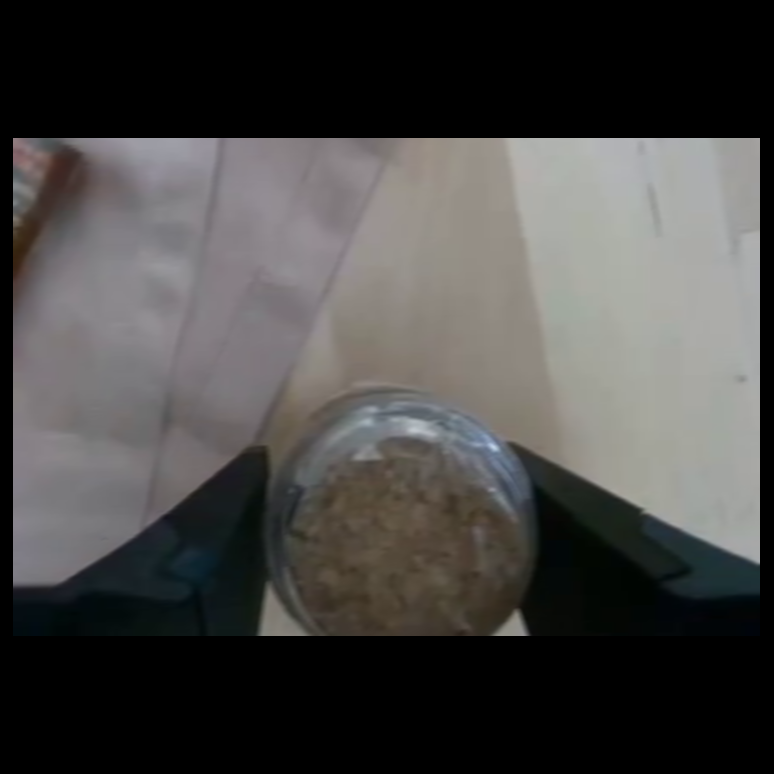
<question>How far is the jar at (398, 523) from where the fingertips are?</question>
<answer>Around 3.6 cm</answer>
